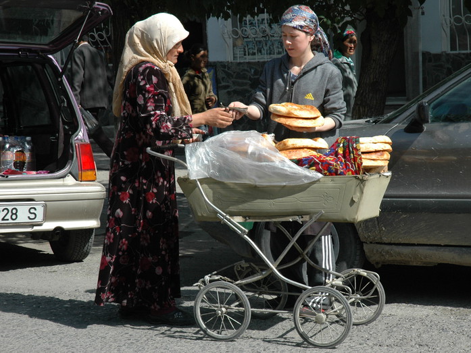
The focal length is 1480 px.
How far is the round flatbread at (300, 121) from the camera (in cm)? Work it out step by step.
Opposite edges: (271, 119), (324, 122)
True size ≈ 28.8 cm
Apparent size = √((324 - 271)² + (122 - 119)²) = 53 px
Distance = focal length · true size / apparent size = 1480 · 28.8 / 53 = 804.2 cm
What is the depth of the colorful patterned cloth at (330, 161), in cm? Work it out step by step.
Opposite edges: (292, 161), (361, 155)
True size ≈ 36.0 cm
Apparent size = √((361 - 292)² + (161 - 155)²) = 69 px
Distance = focal length · true size / apparent size = 1480 · 36.0 / 69 = 772.2 cm
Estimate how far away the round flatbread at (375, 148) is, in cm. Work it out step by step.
Opposite edges: (359, 147), (391, 147)
True size ≈ 17.2 cm
Apparent size = 391 - 359 = 32 px
Distance = focal length · true size / apparent size = 1480 · 17.2 / 32 = 795.5 cm
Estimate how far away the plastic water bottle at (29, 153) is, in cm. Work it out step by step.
Opposite edges: (29, 136), (29, 171)
True size ≈ 28.9 cm
Apparent size = 171 - 136 = 35 px
Distance = focal length · true size / apparent size = 1480 · 28.9 / 35 = 1222.1 cm
